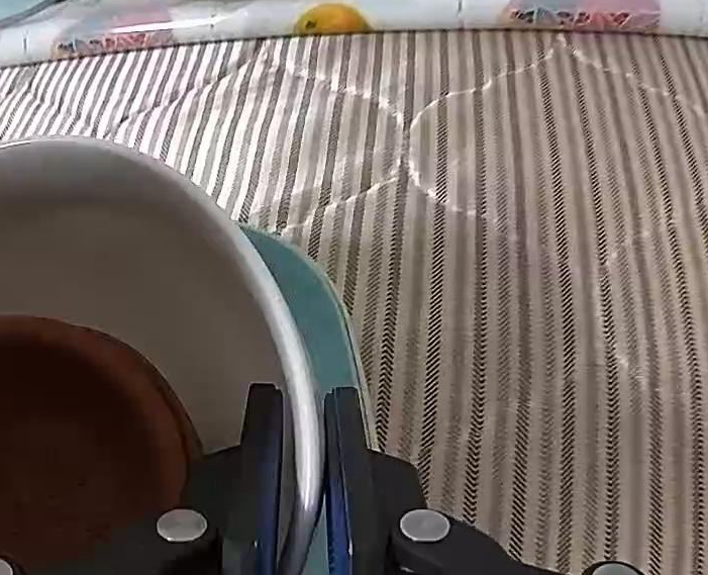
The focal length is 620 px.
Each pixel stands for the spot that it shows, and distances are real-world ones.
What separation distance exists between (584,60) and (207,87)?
187mm

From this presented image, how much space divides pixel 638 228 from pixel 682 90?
0.087 metres

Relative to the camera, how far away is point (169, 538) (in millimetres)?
75

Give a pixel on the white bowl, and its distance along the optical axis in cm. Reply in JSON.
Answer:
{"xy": [47, 225], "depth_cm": 13.0}

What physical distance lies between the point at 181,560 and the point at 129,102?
275 mm

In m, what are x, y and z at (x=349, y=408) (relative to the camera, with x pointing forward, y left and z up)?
(0.104, 0.001, -0.021)

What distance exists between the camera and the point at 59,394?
0.375 ft

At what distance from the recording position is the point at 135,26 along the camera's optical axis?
0.973ft

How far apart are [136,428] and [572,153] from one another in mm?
207

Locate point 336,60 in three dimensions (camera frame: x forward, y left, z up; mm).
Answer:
(288, 7, 110)

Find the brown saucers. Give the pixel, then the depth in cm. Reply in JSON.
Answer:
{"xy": [17, 458], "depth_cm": 11.1}

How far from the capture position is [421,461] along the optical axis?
0.650ft

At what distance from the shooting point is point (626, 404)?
197 mm

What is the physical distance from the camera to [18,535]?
0.347 ft

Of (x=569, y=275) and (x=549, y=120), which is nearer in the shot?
(x=569, y=275)

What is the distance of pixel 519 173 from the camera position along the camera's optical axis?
245mm

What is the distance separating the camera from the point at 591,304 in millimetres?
215

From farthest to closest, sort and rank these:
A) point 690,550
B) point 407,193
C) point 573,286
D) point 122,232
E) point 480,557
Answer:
point 407,193
point 573,286
point 690,550
point 122,232
point 480,557

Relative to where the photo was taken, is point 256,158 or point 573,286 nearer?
point 573,286
